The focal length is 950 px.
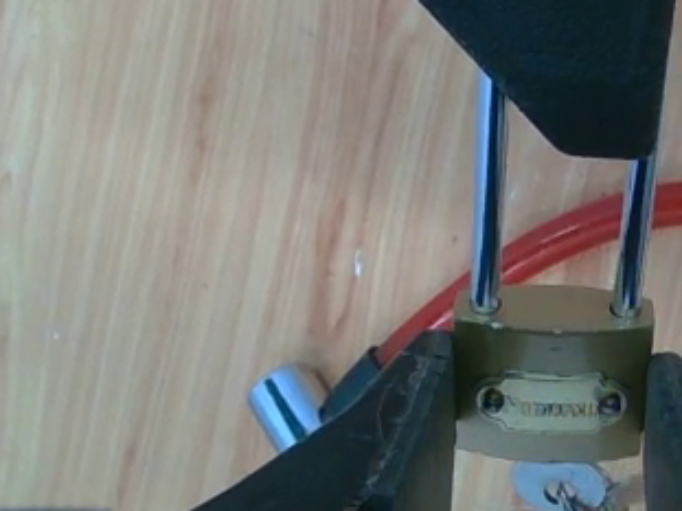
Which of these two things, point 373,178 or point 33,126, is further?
point 33,126

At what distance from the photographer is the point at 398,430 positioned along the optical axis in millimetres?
104

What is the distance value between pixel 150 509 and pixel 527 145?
0.214 m

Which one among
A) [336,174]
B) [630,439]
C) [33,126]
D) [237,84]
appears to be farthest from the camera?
[33,126]

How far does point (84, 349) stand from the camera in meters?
0.429

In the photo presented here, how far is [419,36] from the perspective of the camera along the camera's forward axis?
1.077 feet

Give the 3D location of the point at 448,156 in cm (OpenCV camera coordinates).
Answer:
(3.7, -3.3, 31.9)

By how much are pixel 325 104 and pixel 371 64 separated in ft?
0.079

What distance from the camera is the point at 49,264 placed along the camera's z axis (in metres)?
0.446

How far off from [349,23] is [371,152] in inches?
1.93

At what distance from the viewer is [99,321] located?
0.424 m

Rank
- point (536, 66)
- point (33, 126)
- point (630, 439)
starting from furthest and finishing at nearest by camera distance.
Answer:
point (33, 126) > point (630, 439) > point (536, 66)

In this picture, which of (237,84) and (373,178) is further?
(237,84)

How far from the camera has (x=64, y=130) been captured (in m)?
0.445

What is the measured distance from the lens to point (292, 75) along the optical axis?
1.194ft

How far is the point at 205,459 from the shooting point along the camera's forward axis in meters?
0.382

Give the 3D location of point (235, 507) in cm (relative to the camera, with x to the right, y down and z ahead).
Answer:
(-0.9, 2.2, 8.6)

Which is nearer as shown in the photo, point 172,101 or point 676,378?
point 676,378

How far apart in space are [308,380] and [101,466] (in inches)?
4.98

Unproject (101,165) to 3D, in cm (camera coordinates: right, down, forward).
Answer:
(-9.6, -3.8, 42.9)

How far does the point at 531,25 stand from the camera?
0.107 m

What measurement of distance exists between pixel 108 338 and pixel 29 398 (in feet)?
0.182

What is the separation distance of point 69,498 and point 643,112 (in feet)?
1.220
